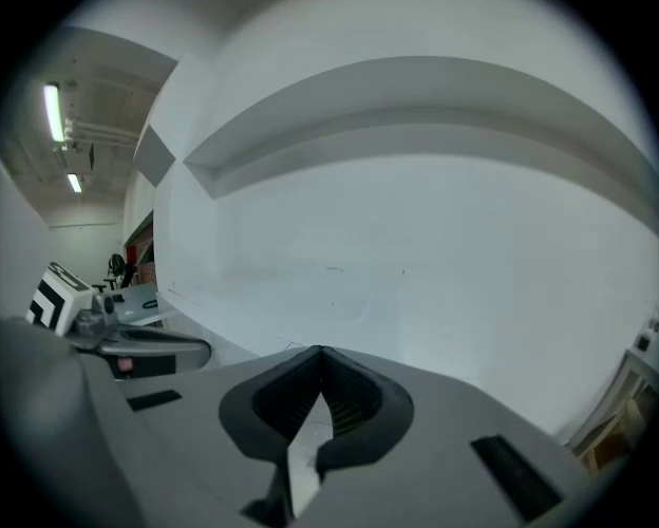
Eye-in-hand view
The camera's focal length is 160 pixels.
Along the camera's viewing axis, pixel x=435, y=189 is 12.4 inches out.
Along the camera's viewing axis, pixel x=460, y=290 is 12.3 inches out.
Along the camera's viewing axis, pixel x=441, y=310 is 13.1 inches out.
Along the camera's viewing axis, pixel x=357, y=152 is 14.5 inches out.
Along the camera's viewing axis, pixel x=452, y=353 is 12.7 inches out.
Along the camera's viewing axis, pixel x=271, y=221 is 19.1 inches out.
